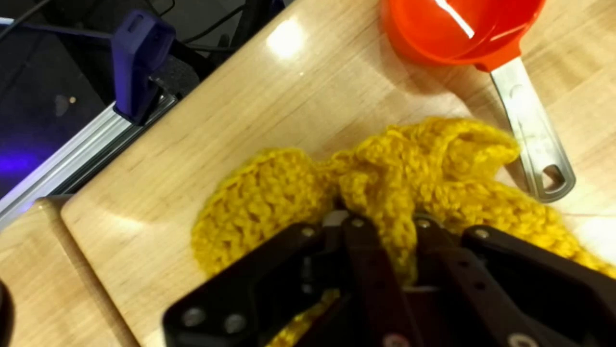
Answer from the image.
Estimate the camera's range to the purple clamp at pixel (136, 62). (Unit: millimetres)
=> 240 mm
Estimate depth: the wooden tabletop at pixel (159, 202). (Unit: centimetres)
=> 21.0 cm
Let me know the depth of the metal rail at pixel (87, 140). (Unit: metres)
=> 0.290 m
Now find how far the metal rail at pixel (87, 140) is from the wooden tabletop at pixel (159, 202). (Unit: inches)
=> 5.1 in
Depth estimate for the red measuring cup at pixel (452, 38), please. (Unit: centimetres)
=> 17.3 cm
